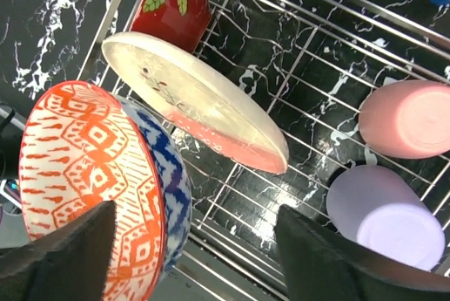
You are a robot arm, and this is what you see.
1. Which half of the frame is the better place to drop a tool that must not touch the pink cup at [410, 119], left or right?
left
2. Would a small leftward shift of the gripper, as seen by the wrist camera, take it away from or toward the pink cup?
away from
